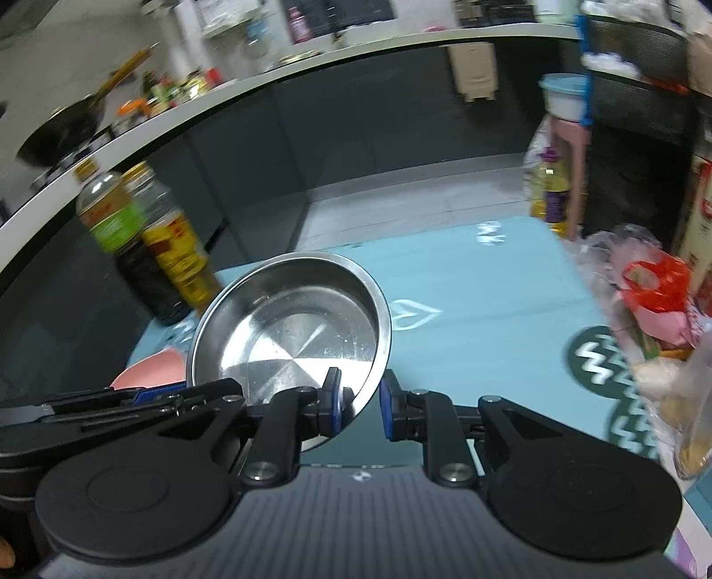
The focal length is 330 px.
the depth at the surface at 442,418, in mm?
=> It's roughly 80 mm from the lens.
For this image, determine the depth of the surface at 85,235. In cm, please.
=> Around 43.1 cm.
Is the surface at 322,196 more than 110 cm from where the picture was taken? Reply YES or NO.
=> YES.
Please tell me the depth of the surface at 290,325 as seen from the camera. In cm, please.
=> About 18.5 cm from the camera.
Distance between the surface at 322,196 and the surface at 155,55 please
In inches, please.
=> approx 49.3 in
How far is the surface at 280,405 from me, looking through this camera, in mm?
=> Looks like 88 mm.
